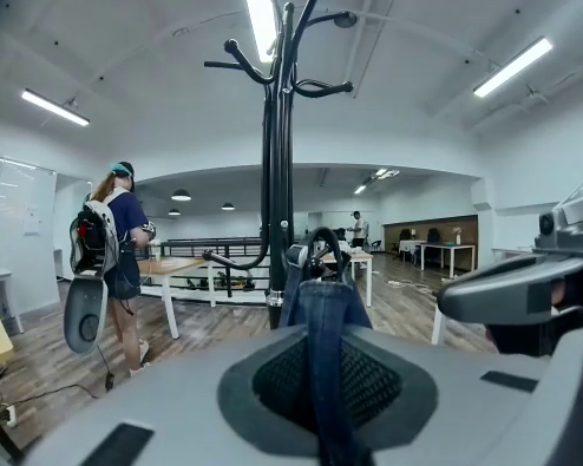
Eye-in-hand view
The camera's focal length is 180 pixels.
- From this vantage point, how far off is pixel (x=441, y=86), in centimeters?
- 173.1 centimeters
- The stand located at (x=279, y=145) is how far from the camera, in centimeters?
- 28.2 centimeters
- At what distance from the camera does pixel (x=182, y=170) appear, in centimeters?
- 264.6 centimeters
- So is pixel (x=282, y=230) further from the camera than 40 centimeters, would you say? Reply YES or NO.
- NO
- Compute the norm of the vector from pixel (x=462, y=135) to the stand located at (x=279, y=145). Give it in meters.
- 4.050 meters
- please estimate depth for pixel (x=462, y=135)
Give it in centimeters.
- 217.2 centimeters
